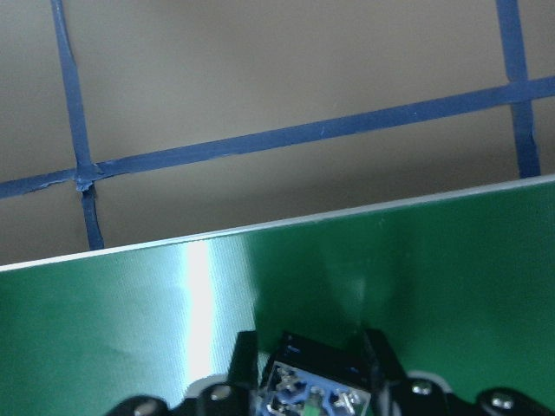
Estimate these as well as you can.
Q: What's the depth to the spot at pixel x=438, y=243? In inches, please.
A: 5.8 in
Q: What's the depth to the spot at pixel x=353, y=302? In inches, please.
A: 6.1 in
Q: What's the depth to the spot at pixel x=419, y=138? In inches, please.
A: 8.3 in
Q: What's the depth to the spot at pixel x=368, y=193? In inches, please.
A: 8.6 in
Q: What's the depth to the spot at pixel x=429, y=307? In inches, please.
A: 5.9 in
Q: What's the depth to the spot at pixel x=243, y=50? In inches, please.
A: 8.8 in
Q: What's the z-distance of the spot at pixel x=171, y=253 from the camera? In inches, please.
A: 6.4 in
